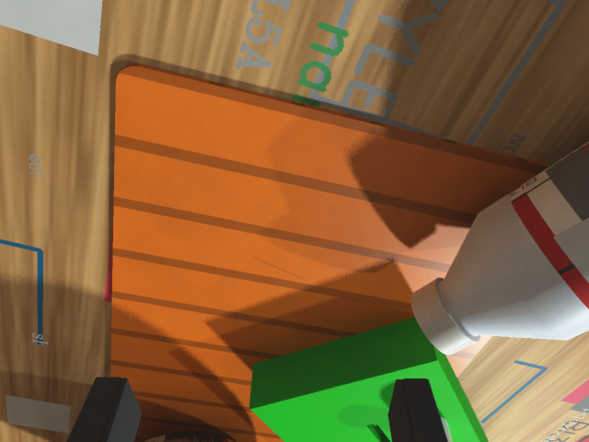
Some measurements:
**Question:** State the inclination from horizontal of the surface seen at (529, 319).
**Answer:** 33 degrees.

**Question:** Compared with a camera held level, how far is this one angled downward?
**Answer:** 51 degrees.

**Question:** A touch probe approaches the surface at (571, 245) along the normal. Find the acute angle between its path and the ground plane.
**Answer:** 42 degrees.

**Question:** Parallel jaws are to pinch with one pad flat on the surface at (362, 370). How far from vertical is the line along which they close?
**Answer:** 90 degrees.

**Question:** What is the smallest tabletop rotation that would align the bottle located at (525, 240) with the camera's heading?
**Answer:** 43 degrees.

